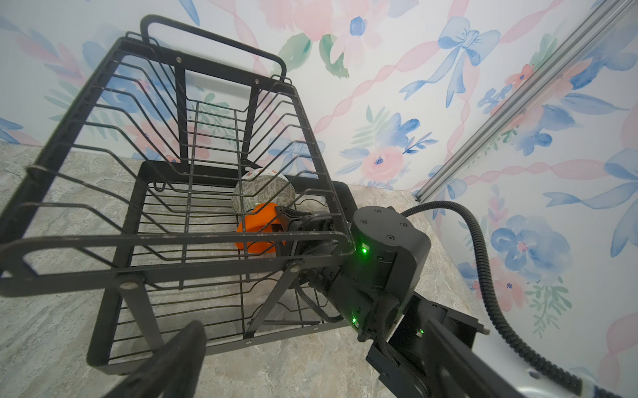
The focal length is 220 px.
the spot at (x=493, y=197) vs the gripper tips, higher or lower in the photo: higher
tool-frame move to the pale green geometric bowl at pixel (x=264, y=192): 8.3 centimeters to the left, 7.1 centimeters down, 30.1 centimeters forward
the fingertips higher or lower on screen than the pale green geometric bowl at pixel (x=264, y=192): lower
